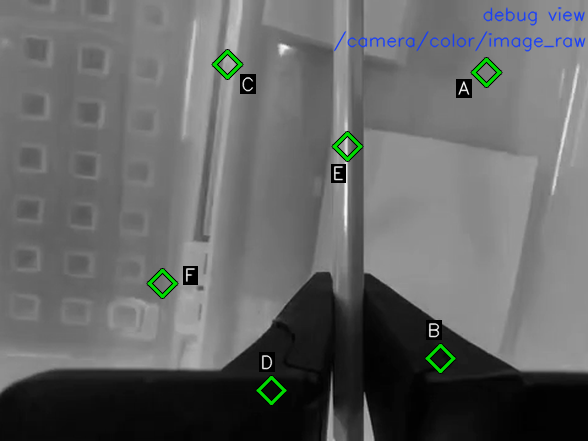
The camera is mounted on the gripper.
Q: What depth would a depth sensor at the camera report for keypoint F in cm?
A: 14.3 cm.
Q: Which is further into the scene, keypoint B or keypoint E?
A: Keypoint E.
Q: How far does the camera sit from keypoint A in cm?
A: 14.2 cm.
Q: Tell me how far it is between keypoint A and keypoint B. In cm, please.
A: 12.1 cm.
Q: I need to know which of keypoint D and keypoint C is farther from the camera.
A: Keypoint C.
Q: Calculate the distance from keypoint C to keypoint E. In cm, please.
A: 7.0 cm.
